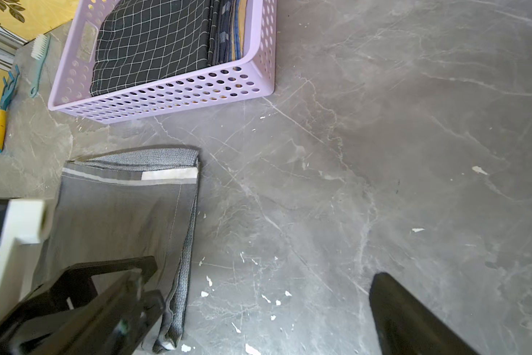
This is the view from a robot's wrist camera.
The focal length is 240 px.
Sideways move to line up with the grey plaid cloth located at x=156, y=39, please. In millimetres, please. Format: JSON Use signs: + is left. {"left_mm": 135}
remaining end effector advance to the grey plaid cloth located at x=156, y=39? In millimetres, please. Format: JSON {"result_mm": 306}
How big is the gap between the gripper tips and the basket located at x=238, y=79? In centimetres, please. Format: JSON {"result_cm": 20.8}
